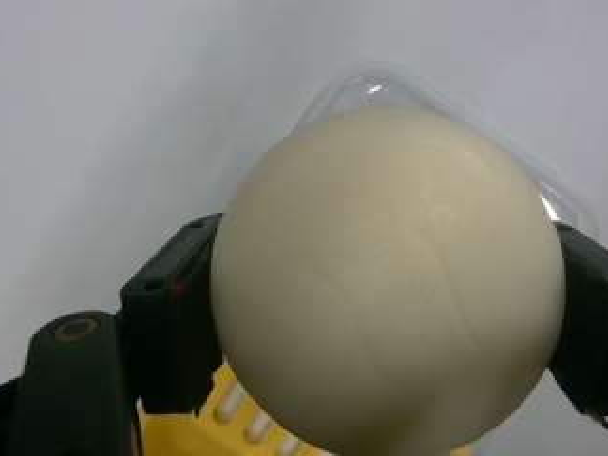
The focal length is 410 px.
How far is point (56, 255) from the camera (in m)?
0.208
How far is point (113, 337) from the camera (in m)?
0.065
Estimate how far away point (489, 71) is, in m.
0.185
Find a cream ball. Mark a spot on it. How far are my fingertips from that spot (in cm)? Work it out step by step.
Where the fingertips would meet: pixel (371, 255), depth ≈ 11.4 cm
Cream ball: pixel (388, 276), depth ≈ 6.8 cm
Forward = object depth - fingertip depth = 6.8 - 11.4 = -4.6 cm
Right of the fingertips ≈ -0.1 cm
Down from the fingertips ≈ 0.1 cm
Straight-line distance = √(forward² + right² + down²) = √((-4.6)² + (-0.1)² + 0.1²) = 4.6 cm
